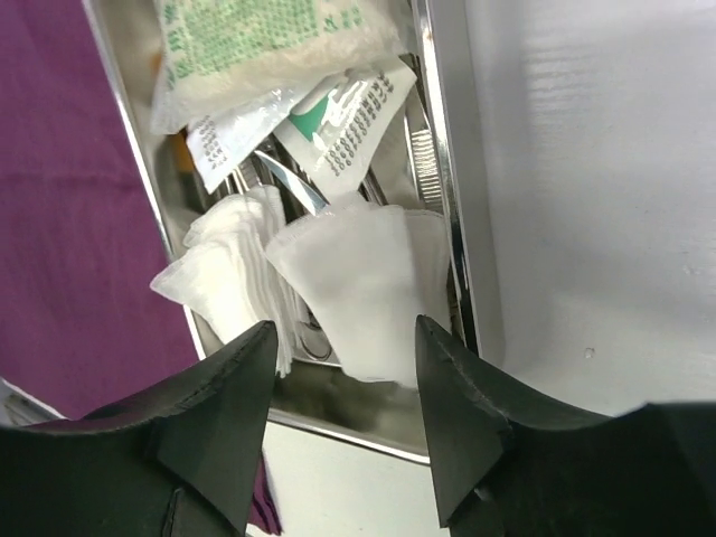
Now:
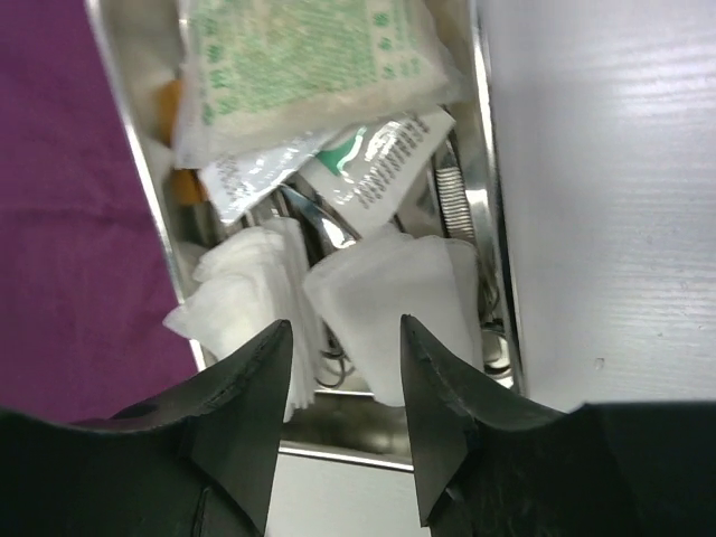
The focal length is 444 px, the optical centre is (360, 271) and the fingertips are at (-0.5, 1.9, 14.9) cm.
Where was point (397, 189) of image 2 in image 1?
[364, 154]
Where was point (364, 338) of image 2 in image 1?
[329, 310]
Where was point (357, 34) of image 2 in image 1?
out of view
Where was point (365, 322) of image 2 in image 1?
[329, 293]
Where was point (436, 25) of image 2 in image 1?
out of view
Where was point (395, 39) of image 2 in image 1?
out of view
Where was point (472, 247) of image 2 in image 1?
[442, 219]
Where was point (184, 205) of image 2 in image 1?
[184, 172]
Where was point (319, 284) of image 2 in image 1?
[281, 251]
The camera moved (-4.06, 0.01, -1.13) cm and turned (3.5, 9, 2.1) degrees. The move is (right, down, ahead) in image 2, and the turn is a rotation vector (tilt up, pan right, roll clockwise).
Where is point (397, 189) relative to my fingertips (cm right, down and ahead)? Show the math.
Same point in image 1: (364, 154)
Lens distortion: small
Corrected for the turn = (364, 154) rotated by (-3.5, -9, -2.1) degrees = (290, 183)
Parallax in x = 290 − 397 = -107 px
Pixels from centre = 290 − 360 = -70 px
Depth = (focal length × move right − pixels from centre × move ahead) ÷ parallax = (444 × (-4.06) − (-70) × (-1.13)) ÷ (-107) = (-1802.64 − 79.1) ÷ (-107) = -1881.74 ÷ (-107) = 17.6 cm
Right of the camera = (x − centre x) × depth ÷ focal length = (397 − 360) × 17.6 ÷ 444 = 1.5 cm
Down from the camera = (y − centre y) × depth ÷ focal length = (189 − 271) × 17.6 ÷ 444 = -3.3 cm
From the fingertips = (right, down, depth) − fingertips = (1.5, -3.3, 17.6) − (-0.5, 1.9, 14.9) = (2.0, -5.2, 2.7) cm
Between the fingers? no
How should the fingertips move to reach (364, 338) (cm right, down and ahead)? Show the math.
Same point in image 1: (329, 310)
Lens distortion: small
Corrected for the turn = (329, 310) rotated by (-3.5, -9, -2.1) degrees = (259, 341)
Parallax in x = 259 − 364 = -105 px
Pixels from centre = 259 − 360 = -101 px
Depth = (focal length × move right − pixels from centre × move ahead) ÷ parallax = (444 × (-4.06) − (-101) × (-1.13)) ÷ (-105) = (-1802.64 − 114.13) ÷ (-105) = -1916.77 ÷ (-105) = 18.3 cm
Right of the camera = (x − centre x) × depth ÷ focal length = (364 − 360) × 18.3 ÷ 444 = 0.2 cm
Down from the camera = (y − centre y) × depth ÷ focal length = (338 − 271) × 18.3 ÷ 444 = 2.8 cm
From the fingertips = (right, down, depth) − fingertips = (0.2, 2.8, 18.3) − (-0.5, 1.9, 14.9) = (0.7, 0.9, 3.4) cm
Between the fingers? no
